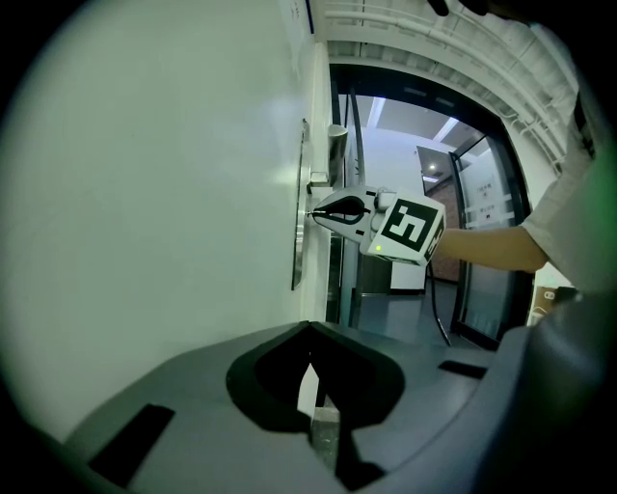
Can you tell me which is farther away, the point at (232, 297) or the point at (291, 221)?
The point at (291, 221).
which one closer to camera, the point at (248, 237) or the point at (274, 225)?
The point at (248, 237).
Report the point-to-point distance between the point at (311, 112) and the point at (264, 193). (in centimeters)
39.2cm.
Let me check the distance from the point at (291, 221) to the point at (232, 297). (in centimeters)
14.7cm.
